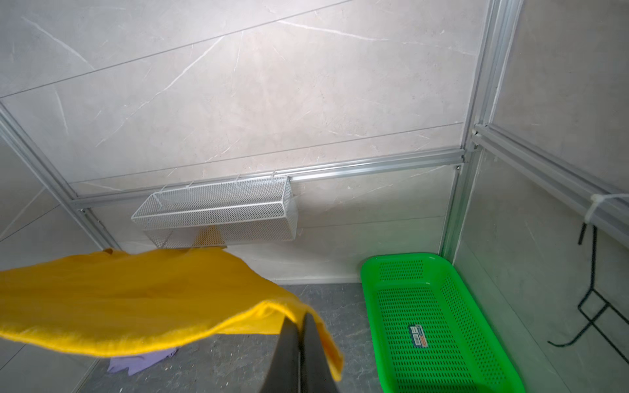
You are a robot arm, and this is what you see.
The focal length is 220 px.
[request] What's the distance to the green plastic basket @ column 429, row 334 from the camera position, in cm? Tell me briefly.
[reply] About 60.1 centimetres.
